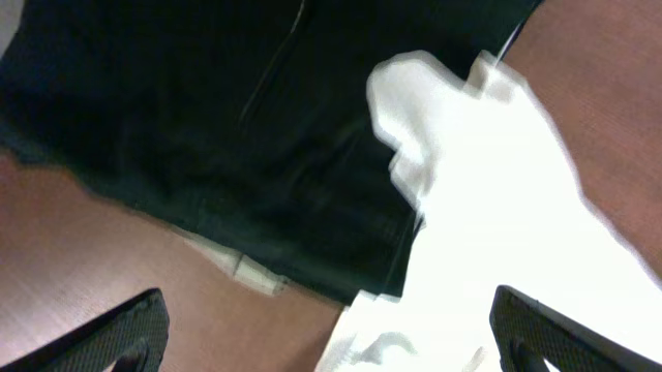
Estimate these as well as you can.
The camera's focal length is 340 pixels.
Compute the lateral displacement of the white cloth at (515, 233) from the center of the fingertips. (in cm) Count right as positive. 11.3
